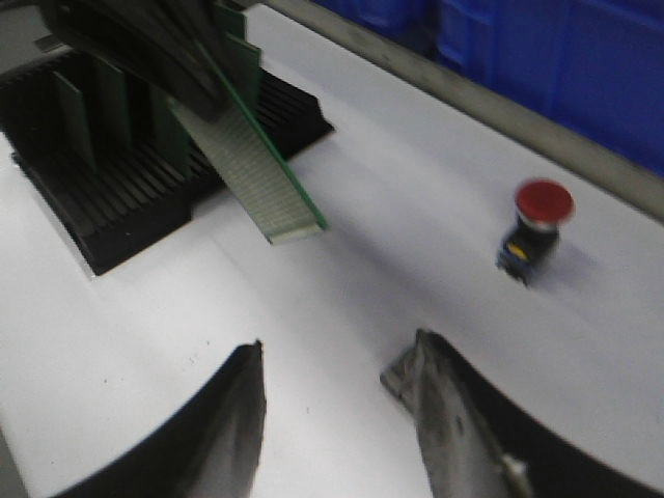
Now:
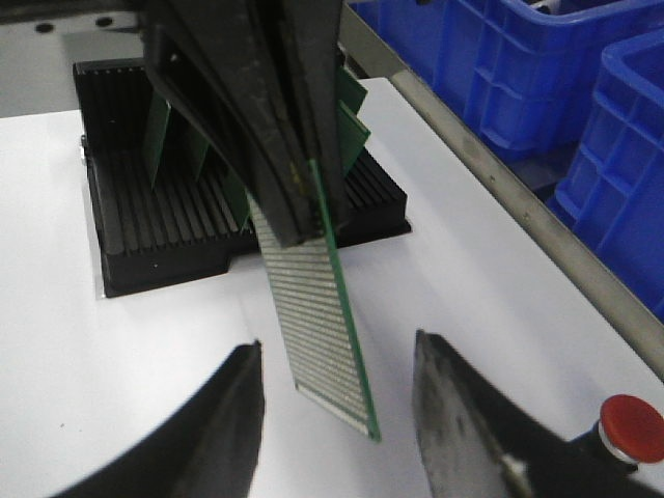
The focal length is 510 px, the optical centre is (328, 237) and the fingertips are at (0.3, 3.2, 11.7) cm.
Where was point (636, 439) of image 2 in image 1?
[547, 208]
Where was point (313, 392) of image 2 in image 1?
[282, 233]
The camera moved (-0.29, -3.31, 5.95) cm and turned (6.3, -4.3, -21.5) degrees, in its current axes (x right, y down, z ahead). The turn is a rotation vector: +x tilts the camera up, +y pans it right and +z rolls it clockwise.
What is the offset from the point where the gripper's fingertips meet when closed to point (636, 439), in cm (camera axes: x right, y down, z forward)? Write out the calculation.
Same point in image 1: (547, 208)
Lens distortion: small
Corrected for the turn = (547, 208) rotated by (-6.3, 4.3, 21.5) degrees = (580, 356)
Disparity in y = 356 - 439 = -83 px
Pixels from centre = 356 - 237 = 119 px
Depth = (focal length * move down - pixels from centre * move ahead) / disparity = (510 * (-3.31) - 119 * 5.95) / (-83) = (-1688.1 - 708.05) / (-83) = -2396.15 / (-83) = 28.9 cm
Right of the camera ~ 17.3 cm
Down from the camera ~ 11.3 cm
From the fingertips = (right, down, depth) - fingertips = (17.3, 11.3, 28.9) - (0.3, 3.2, 11.7) = (17.0, 8.1, 17.2) cm
Between the fingers? no
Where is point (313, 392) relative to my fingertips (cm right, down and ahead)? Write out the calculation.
Same point in image 1: (282, 233)
Lens distortion: small
Corrected for the turn = (282, 233) rotated by (-6.3, 4.3, 21.5) degrees = (314, 278)
Disparity in y = 278 - 392 = -114 px
Pixels from centre = 278 - 237 = 41 px
Depth = (focal length * move down - pixels from centre * move ahead) / disparity = (510 * (-3.31) - 41 * 5.95) / (-114) = (-1688.1 - 243.95) / (-114) = -1932.05 / (-114) = 16.9 cm
Right of the camera = (x - centre x) * depth / focal length = (313 - 328) * 16.9 / 510 = -0.5 cm
Down from the camera = (y - centre y) * depth / focal length = (392 - 237) * 16.9 / 510 = 5.1 cm
From the fingertips = (right, down, depth) - fingertips = (-0.5, 5.1, 16.9) - (0.3, 3.2, 11.7) = (-0.8, 1.9, 5.2) cm
Between the fingers? no
